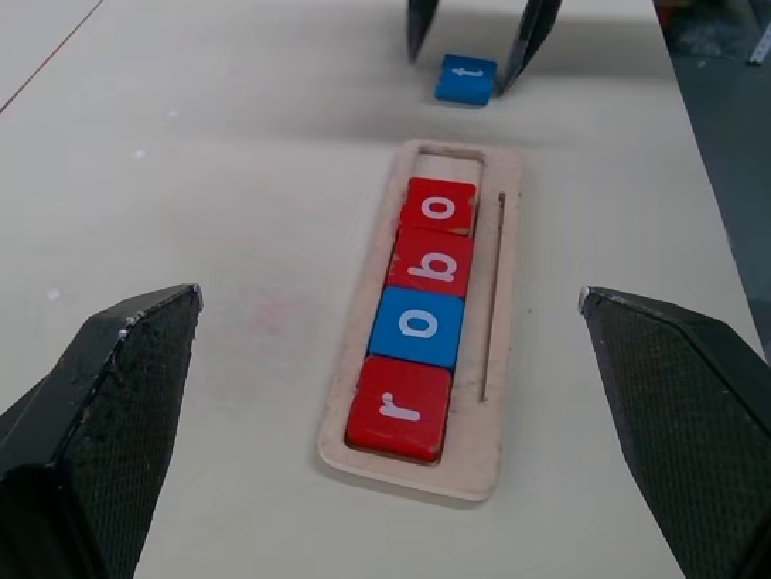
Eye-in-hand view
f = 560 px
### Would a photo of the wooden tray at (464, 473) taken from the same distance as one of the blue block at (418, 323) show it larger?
yes

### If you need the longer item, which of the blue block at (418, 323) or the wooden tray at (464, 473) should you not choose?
the blue block

